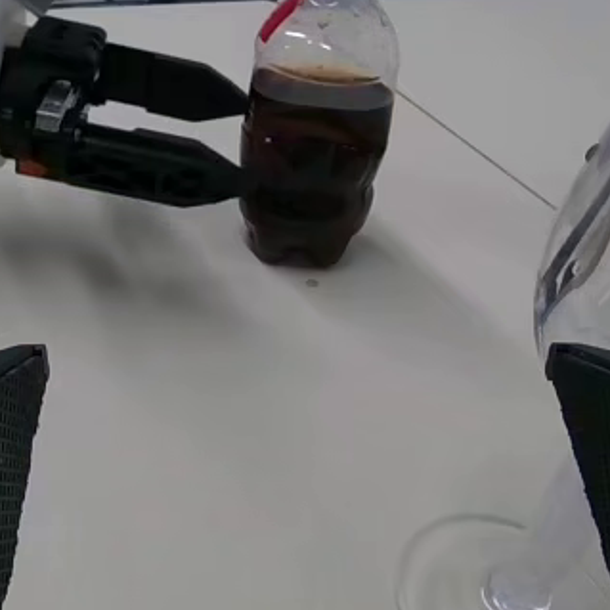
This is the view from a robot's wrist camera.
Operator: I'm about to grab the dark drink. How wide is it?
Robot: ~63 millimetres
